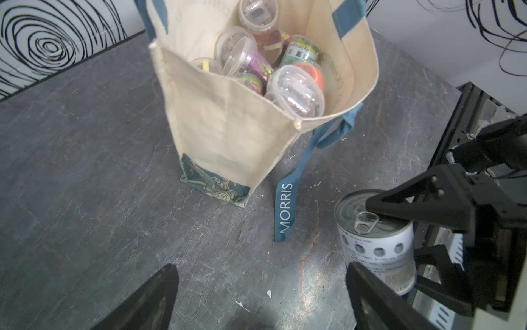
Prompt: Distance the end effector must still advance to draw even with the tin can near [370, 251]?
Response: 0.063 m

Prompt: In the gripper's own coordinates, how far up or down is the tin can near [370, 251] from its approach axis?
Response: 0.062 m down

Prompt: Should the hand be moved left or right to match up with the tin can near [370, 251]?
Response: right

